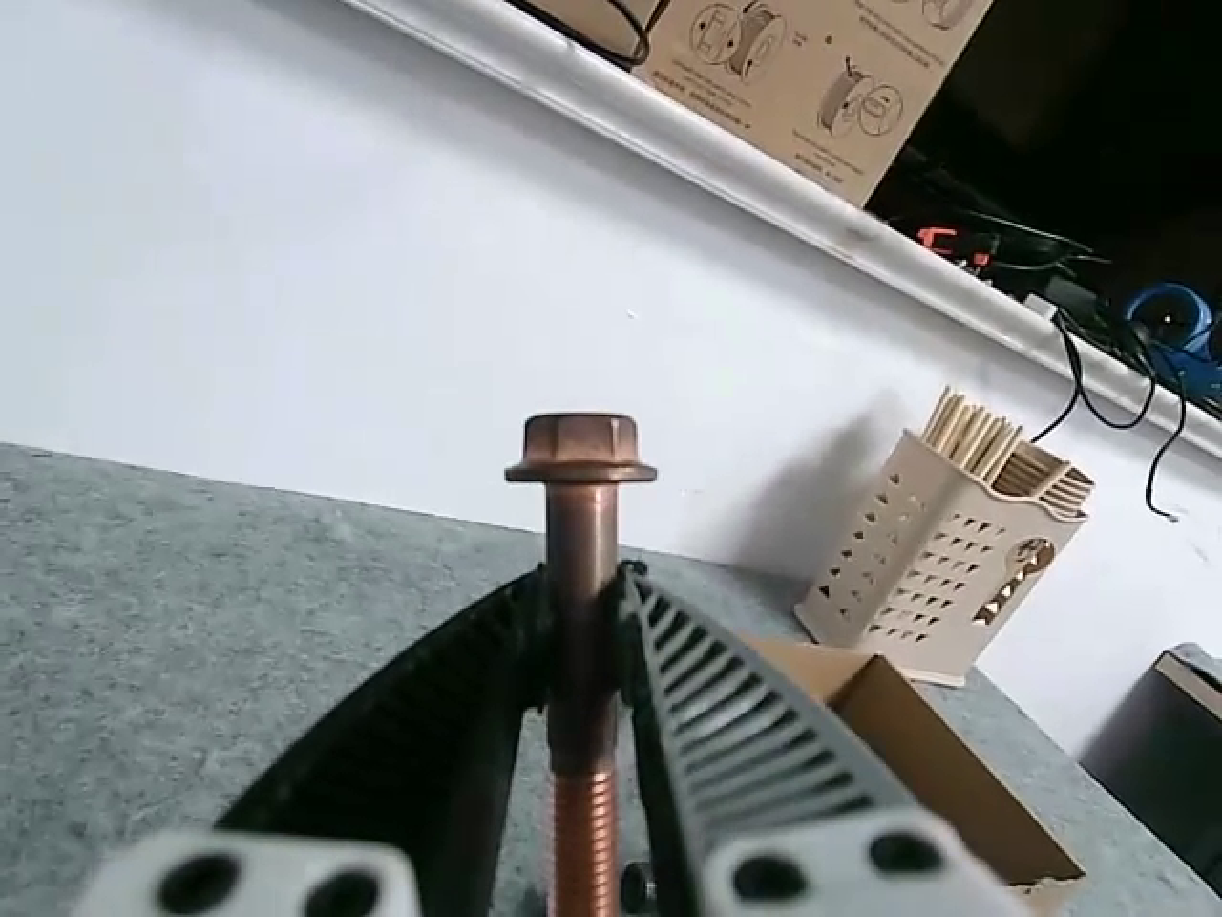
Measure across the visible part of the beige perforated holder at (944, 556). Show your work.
Physical span ≈ 14.4 cm
Opposite edges: (854, 515), (1010, 615)
Span in the image = √((1010 - 854)² + (615 - 515)²) = 185 px
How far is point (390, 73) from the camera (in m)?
0.392
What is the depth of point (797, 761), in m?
0.084
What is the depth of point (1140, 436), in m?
0.787
